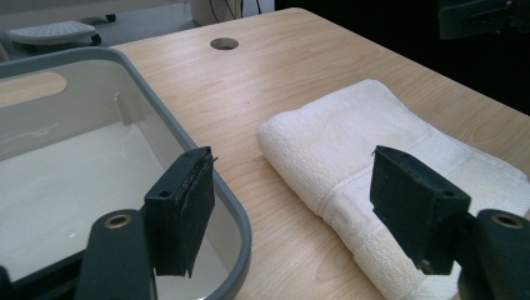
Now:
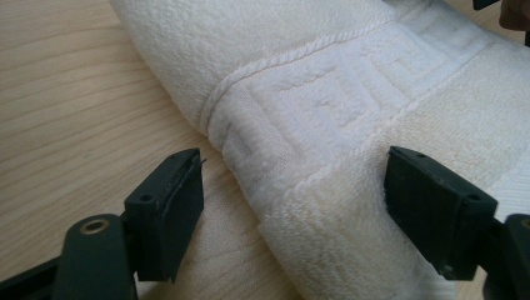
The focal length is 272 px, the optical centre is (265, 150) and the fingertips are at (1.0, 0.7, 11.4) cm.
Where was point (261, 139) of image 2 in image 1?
[351, 216]
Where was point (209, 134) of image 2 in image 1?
[323, 214]
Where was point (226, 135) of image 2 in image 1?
[334, 214]
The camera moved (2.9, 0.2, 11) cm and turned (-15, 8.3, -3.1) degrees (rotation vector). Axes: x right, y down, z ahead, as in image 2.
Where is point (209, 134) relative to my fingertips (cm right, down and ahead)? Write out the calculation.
In image 1: (323, 214)
Lens distortion: small
With the camera's turn undone = (323, 214) rotated by (15, -8.3, 3.1) degrees = (280, 143)
Shift in x = 280 - 209 = 71 px
Pixels from centre = 280 - 265 = 15 px
Depth = (focal length * move right - pixels from centre * move ahead) / shift = (272 * 2.9 - 15 * 11) / 71 = (788.8 - 165) / 71 = 623.8 / 71 = 8.8 cm
Right of the camera = (x - centre x) * depth / focal length = (209 - 265) * 8.8 / 272 = -1.8 cm
Down from the camera = (y - centre y) * depth / focal length = (134 - 150) * 8.8 / 272 = -0.5 cm
Offset = (right, down, depth) - fingertips = (-1.8, -0.5, 8.8) - (1.0, 0.7, 11.4) = (-2.8, -1.2, -2.6) cm
Between the fingers? no
